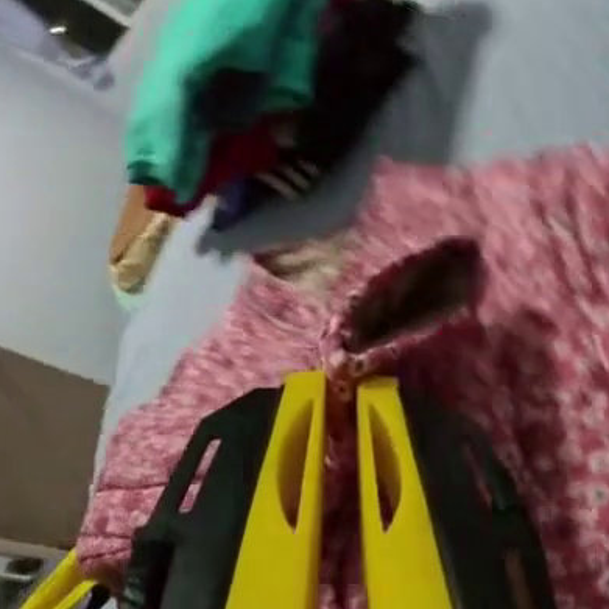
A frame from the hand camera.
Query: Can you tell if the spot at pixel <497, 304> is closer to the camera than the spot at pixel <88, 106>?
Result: yep
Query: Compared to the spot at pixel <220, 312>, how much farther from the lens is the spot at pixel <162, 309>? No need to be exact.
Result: 6 inches behind.
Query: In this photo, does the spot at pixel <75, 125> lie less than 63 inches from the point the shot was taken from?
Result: nope
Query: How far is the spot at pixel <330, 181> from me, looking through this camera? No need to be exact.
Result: Roughly 19 inches from the viewpoint.
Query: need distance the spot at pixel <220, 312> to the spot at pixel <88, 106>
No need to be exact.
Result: Close to 138 inches.
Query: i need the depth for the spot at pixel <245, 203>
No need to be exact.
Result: Approximately 22 inches.
